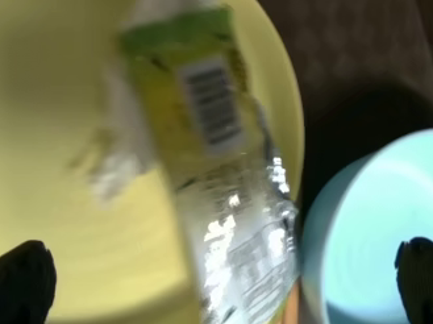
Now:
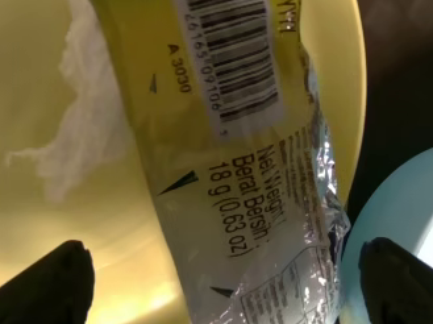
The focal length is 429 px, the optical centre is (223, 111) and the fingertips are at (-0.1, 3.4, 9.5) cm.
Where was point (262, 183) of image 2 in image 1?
[235, 181]
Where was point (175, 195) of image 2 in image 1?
[186, 190]
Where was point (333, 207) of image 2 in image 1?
[285, 199]
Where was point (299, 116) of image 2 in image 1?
[253, 141]
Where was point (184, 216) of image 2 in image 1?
[191, 202]
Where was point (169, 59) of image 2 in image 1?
[177, 112]
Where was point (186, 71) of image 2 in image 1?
[187, 118]
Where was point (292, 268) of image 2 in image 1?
[259, 236]
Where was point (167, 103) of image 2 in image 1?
[178, 137]
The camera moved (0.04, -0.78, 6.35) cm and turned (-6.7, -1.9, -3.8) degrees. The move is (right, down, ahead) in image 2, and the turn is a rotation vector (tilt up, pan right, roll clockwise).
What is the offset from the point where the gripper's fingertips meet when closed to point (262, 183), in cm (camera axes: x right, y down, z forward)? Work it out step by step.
Same point in image 1: (235, 181)
Lens distortion: small
With the camera's turn undone = (235, 181) rotated by (6.7, 1.9, 3.8) degrees = (246, 131)
Disparity in y = 131 - 183 = -52 px
Pixels from centre = 131 - 111 = 20 px
Depth = (focal length · move down - pixels from centre · move ahead) / disparity = (429 · (-0.78) - 20 · 6.35) / (-52) = (-334.62 - 127) / (-52) = -461.62 / (-52) = 8.9 cm
Right of the camera = (x - centre x) · depth / focal length = (262 - 223) · 8.9 / 429 = 0.8 cm
Down from the camera = (y - centre y) · depth / focal length = (183 - 111) · 8.9 / 429 = 1.5 cm
From the fingertips = (right, down, depth) - fingertips = (0.8, 1.5, 8.9) - (-0.1, 3.4, 9.5) = (0.9, -1.9, -0.6) cm
Is that point where the fingertips would close? no
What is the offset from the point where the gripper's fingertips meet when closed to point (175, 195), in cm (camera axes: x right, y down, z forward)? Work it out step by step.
Same point in image 1: (186, 190)
Lens distortion: small
With the camera's turn undone = (186, 190) rotated by (6.7, 1.9, 3.8) degrees = (197, 137)
Disparity in y = 137 - 195 = -58 px
Pixels from centre = 137 - 111 = 26 px
Depth = (focal length · move down - pixels from centre · move ahead) / disparity = (429 · (-0.78) - 26 · 6.35) / (-58) = (-334.62 - 165.1) / (-58) = -499.72 / (-58) = 8.6 cm
Right of the camera = (x - centre x) · depth / focal length = (175 - 223) · 8.6 / 429 = -1.0 cm
Down from the camera = (y - centre y) · depth / focal length = (195 - 111) · 8.6 / 429 = 1.7 cm
From the fingertips = (right, down, depth) - fingertips = (-1.0, 1.7, 8.6) - (-0.1, 3.4, 9.5) = (-0.9, -1.7, -0.9) cm
Is that point where the fingertips would close? no
